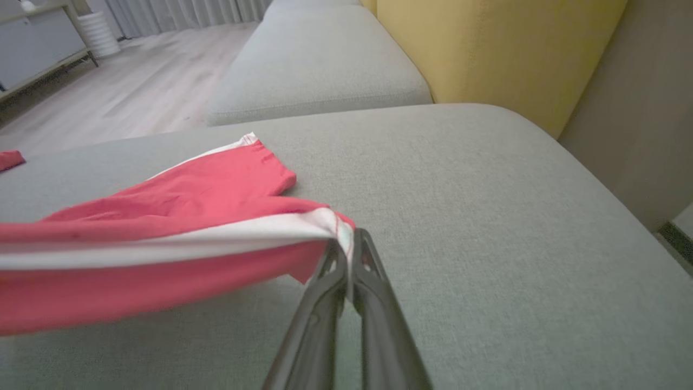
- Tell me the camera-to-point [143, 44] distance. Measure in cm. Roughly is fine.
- It's about 271 cm away.
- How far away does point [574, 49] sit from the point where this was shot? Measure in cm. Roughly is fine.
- The depth is 49 cm.
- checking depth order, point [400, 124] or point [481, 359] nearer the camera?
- Point [481, 359] is nearer the lens.
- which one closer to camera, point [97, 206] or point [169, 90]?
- It looks like point [97, 206] is nearer.
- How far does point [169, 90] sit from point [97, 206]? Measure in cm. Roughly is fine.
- It's about 182 cm.
